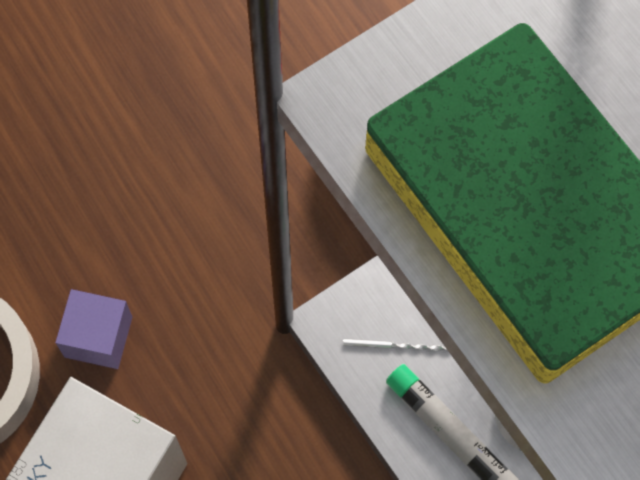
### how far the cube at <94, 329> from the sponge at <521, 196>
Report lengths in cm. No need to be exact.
37 cm

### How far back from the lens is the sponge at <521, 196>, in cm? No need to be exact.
52 cm

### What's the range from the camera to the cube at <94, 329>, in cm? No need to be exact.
83 cm

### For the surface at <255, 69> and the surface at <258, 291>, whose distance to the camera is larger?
the surface at <258, 291>

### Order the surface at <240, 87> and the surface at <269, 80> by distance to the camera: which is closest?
the surface at <269, 80>

